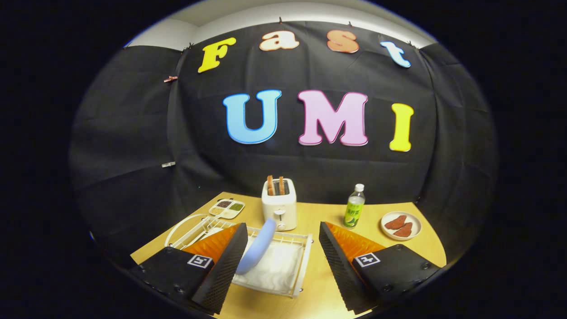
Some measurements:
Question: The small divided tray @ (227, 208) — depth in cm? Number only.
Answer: 60.1

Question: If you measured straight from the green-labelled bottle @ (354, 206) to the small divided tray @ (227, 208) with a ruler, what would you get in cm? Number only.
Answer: 52.9

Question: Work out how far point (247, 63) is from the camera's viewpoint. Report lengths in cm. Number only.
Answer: 59.9

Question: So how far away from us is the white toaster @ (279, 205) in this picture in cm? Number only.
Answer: 45.1

